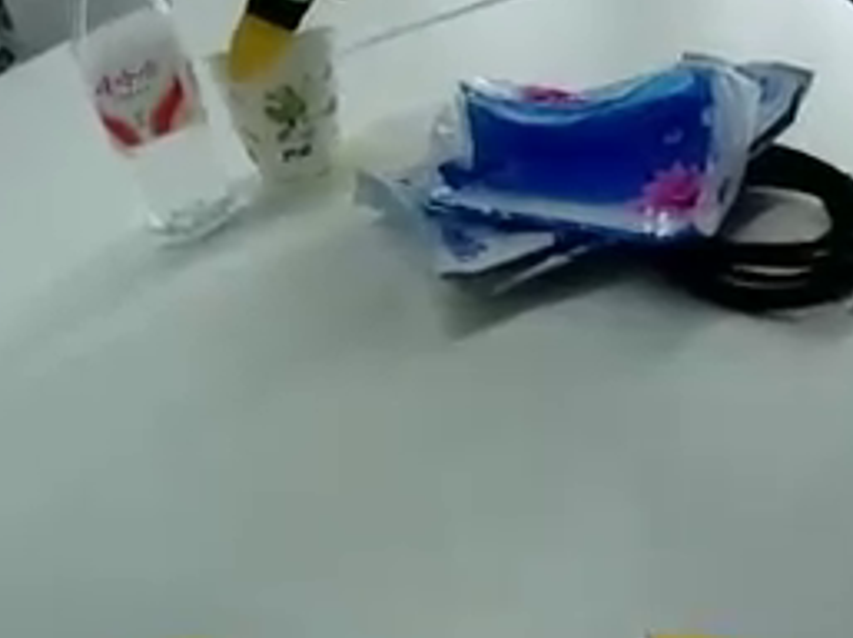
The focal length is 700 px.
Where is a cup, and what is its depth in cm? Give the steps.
Pixel: (280, 114)
Endpoints: (235, 125), (338, 97)
Size in pixels = √((338 - 235)² + (125 - 97)²) = 107 px
Real size ≈ 5.6 cm
Distance from the camera = focal length · real size / size in pixels = 700 · 5.6 / 107 = 36.6 cm
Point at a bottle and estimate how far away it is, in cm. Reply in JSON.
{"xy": [134, 58], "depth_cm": 28.9}
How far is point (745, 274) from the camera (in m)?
0.254
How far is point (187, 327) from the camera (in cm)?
30.5
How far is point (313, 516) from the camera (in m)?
0.221
